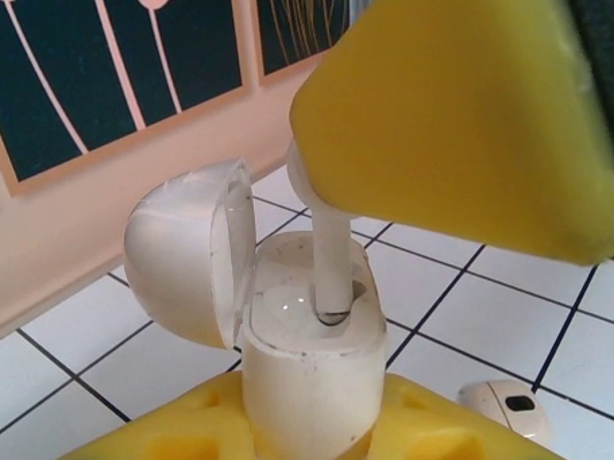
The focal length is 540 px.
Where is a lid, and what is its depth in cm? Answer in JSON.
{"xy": [190, 231], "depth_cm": 8.4}
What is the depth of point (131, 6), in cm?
54.2
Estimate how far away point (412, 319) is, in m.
0.46
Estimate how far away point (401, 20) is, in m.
0.05
